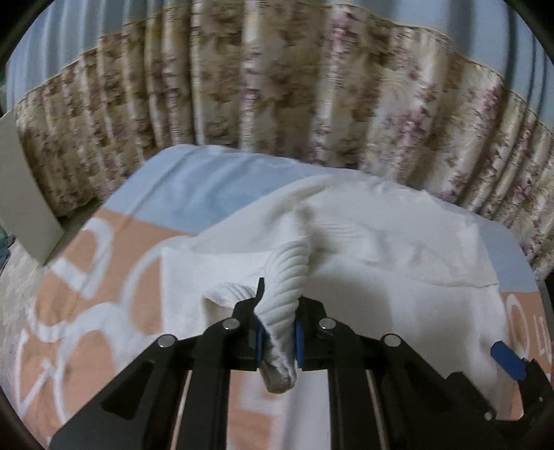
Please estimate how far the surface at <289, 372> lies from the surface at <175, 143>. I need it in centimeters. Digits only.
72.5
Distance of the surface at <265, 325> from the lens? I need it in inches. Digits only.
3.0
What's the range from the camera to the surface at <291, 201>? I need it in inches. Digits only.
12.0
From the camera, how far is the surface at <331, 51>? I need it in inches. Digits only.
15.0
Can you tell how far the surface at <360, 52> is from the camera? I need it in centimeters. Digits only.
36.3
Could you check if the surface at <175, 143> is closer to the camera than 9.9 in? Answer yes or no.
no
